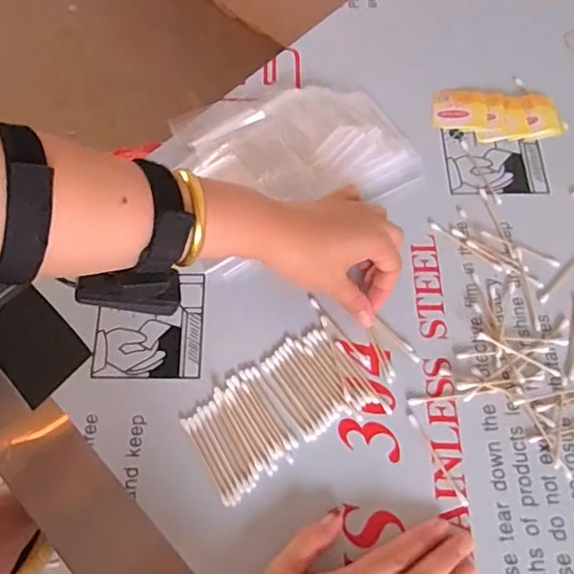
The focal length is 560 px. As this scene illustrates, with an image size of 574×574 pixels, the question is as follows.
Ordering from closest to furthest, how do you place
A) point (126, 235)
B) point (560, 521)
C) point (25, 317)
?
1. point (126, 235)
2. point (560, 521)
3. point (25, 317)

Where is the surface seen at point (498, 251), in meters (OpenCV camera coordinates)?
(0.185, -0.031, 0.492)

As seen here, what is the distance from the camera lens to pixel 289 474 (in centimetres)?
41.9

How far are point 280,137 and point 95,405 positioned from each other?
28.6 cm

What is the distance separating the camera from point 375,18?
603mm

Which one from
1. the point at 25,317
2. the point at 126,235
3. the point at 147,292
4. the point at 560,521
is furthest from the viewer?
the point at 25,317

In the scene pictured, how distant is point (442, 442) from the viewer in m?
0.432

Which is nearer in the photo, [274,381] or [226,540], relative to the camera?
[226,540]

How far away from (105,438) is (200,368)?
0.091 m

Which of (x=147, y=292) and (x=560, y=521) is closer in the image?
(x=147, y=292)

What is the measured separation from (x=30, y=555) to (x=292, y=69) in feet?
1.894

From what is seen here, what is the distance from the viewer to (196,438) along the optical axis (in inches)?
16.85

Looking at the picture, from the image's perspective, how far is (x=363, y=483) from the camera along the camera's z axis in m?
0.421

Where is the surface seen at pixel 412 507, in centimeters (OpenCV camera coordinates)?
(9.2, 16.2, 41.4)

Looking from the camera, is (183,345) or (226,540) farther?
(183,345)

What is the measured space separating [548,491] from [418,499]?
9.5 cm

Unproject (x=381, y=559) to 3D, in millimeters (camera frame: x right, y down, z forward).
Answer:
(63, 184, 380)

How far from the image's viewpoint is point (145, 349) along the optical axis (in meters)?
0.458

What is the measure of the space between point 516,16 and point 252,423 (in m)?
0.518

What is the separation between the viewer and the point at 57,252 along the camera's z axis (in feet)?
0.999

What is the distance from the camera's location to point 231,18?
1.198 meters

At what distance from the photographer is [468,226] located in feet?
1.651

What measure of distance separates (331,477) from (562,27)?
0.530 meters
